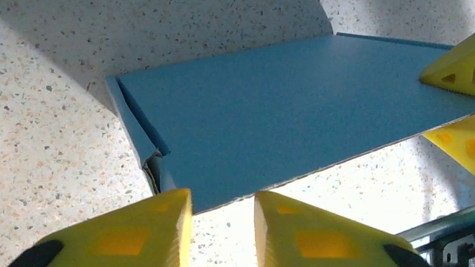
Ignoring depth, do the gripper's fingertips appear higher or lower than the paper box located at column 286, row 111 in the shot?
The gripper's fingertips are lower in the shot.
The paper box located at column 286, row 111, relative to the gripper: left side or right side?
I'm going with right.
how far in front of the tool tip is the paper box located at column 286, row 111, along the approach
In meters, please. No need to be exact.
Close to 0.06 meters.
